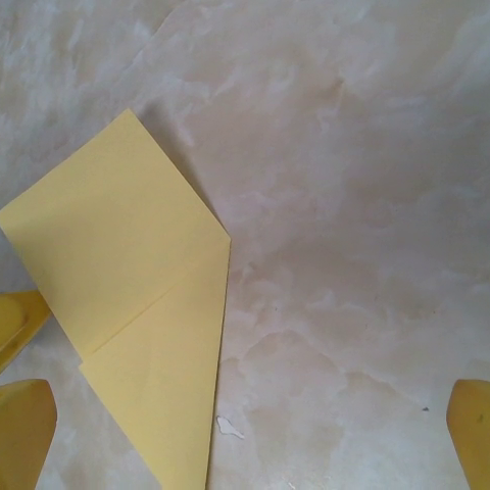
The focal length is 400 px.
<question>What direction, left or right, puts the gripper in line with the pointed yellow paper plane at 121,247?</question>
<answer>Hmm, left.</answer>
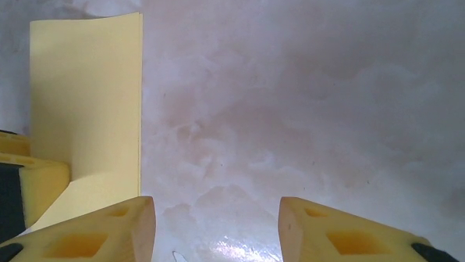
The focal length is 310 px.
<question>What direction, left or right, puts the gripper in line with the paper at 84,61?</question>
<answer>Hmm, left.</answer>
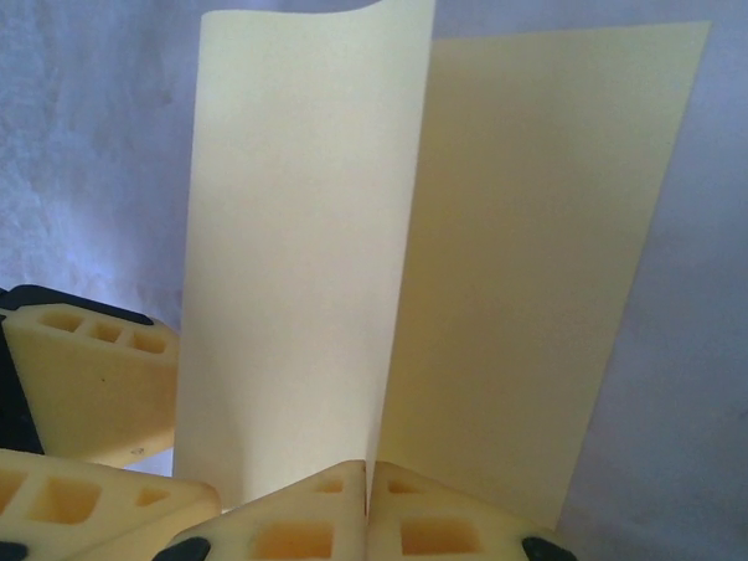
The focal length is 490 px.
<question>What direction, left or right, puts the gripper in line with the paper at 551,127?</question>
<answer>Hmm, right.</answer>
